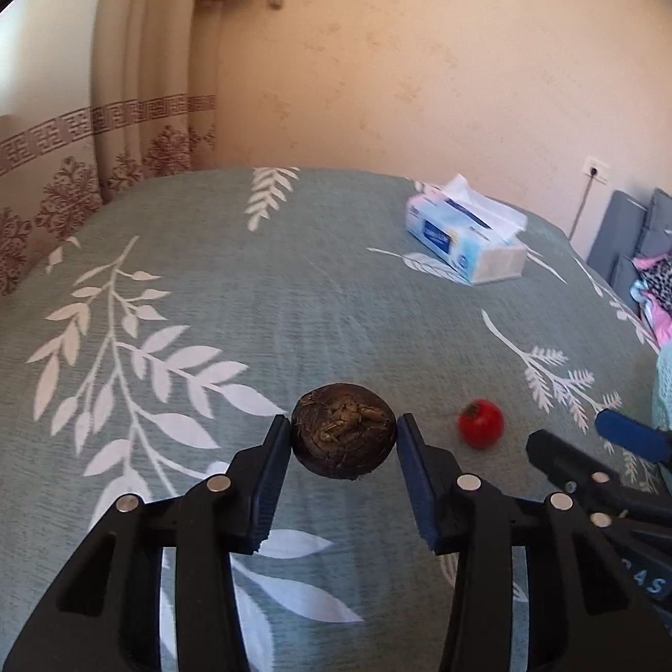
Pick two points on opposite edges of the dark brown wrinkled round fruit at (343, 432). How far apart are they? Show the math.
True size: about 3.8 cm
Edge pixels: (343, 383), (343, 478)
Apparent size = 478 - 383 = 95 px
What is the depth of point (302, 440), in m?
0.115
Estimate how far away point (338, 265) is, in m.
0.290
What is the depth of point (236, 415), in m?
0.173
